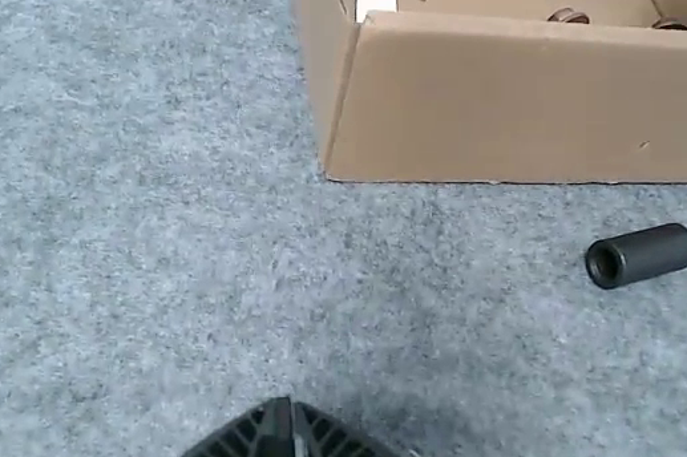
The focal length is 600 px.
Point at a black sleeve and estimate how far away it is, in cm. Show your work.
Pixel: (638, 254)
Edges: (634, 231), (647, 277)
Size in the image = sqrt((647 - 634)**2 + (277 - 231)**2) = 48 px
Real size ~ 1.7 cm
Depth = focal length * real size / size in the image = 600 * 1.7 / 48 = 21.2 cm
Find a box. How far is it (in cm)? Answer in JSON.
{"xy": [542, 93], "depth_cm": 19.6}
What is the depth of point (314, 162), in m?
0.22
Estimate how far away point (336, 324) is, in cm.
19.7
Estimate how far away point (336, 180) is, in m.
0.22
